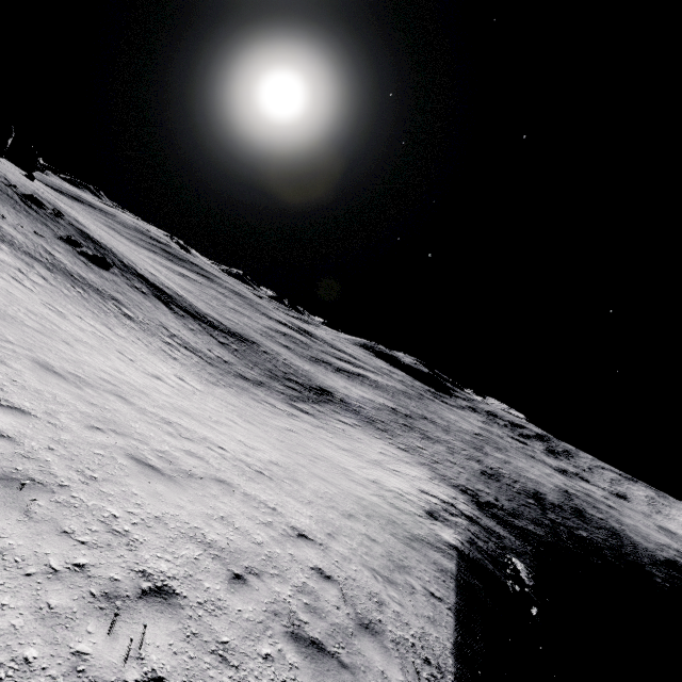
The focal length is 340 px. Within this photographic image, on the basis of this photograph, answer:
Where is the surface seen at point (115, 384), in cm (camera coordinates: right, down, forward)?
(-688, 132, 1041)

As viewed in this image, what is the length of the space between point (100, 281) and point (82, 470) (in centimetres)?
2929

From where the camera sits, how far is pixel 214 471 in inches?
321

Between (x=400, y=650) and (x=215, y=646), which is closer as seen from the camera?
(x=215, y=646)

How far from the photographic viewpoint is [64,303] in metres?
17.7

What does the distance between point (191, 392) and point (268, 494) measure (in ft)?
32.5

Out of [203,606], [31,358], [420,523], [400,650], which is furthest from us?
[420,523]

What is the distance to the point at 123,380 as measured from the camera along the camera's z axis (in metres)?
11.3

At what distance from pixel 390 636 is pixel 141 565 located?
4786 mm

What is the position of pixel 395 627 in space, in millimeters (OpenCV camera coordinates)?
(1068, 5569, 6637)

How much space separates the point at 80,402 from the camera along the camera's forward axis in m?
7.46

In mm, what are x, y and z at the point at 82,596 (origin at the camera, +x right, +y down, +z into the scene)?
(-2451, 2421, 3234)

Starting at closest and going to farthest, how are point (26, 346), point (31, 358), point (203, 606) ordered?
point (203, 606)
point (31, 358)
point (26, 346)

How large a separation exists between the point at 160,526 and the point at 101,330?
16.1 metres

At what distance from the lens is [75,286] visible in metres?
22.6

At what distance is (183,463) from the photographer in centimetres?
759

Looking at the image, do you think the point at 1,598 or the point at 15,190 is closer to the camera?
the point at 1,598

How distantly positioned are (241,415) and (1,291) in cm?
1107

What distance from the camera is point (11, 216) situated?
82.4ft

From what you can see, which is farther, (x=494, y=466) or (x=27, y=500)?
(x=494, y=466)

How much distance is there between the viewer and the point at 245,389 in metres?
27.5

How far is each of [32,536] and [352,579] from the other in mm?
5905

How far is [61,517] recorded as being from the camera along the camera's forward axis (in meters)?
3.98
